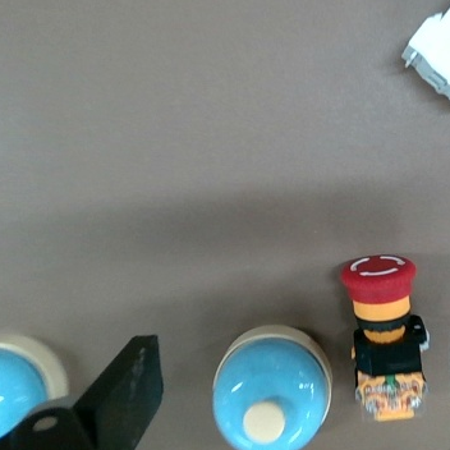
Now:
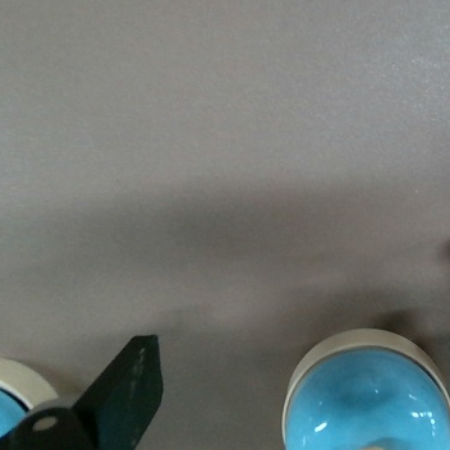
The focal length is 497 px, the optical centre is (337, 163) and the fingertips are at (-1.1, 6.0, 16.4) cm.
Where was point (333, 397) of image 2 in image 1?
[248, 369]
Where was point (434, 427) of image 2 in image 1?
[312, 394]
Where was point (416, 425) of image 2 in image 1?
[300, 391]
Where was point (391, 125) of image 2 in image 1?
[299, 185]
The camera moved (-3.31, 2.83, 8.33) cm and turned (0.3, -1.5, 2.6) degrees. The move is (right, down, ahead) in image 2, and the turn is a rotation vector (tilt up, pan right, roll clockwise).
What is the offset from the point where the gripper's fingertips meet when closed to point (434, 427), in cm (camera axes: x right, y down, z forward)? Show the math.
Same point in image 1: (312, 394)
Lens distortion: small
Without the rotation = (312, 394) rotated by (-0.3, 1.5, -2.6) degrees = (336, 398)
Parallax in x = 336 - 434 = -98 px
Pixels from centre = 336 - 337 = -1 px
Depth = (focal length × move right - pixels from centre × move ahead) / parallax = (497 × (-3.31) - (-1) × 8.33) / (-98) = (-1645.07 - (-8.33)) / (-98) = -1636.74 / (-98) = 16.7 cm
Right of the camera = (x - centre x) × depth / focal length = (434 - 337) × 16.7 / 497 = 3.3 cm
Down from the camera = (y - centre y) × depth / focal length = (427 - 163) × 16.7 / 497 = 8.9 cm
Offset = (right, down, depth) - fingertips = (3.3, 8.9, 16.7) - (-1.1, 6.0, 16.4) = (4.4, 2.9, 0.3) cm
Between the fingers? no
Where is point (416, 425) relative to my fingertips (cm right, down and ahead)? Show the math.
Same point in image 1: (300, 391)
Lens distortion: small
Without the rotation = (300, 391) rotated by (-0.3, 1.5, -2.6) degrees = (323, 395)
Parallax in x = 323 - 416 = -93 px
Pixels from centre = 323 - 337 = -14 px
Depth = (focal length × move right - pixels from centre × move ahead) / parallax = (497 × (-3.31) - (-14) × 8.33) / (-93) = (-1645.07 - (-116.62)) / (-93) = -1528.45 / (-93) = 16.4 cm
Right of the camera = (x - centre x) × depth / focal length = (416 - 337) × 16.4 / 497 = 2.6 cm
Down from the camera = (y - centre y) × depth / focal length = (425 - 163) × 16.4 / 497 = 8.6 cm
Offset = (right, down, depth) - fingertips = (2.6, 8.6, 16.4) - (-1.1, 6.0, 16.4) = (3.7, 2.6, 0.0) cm
Between the fingers? no
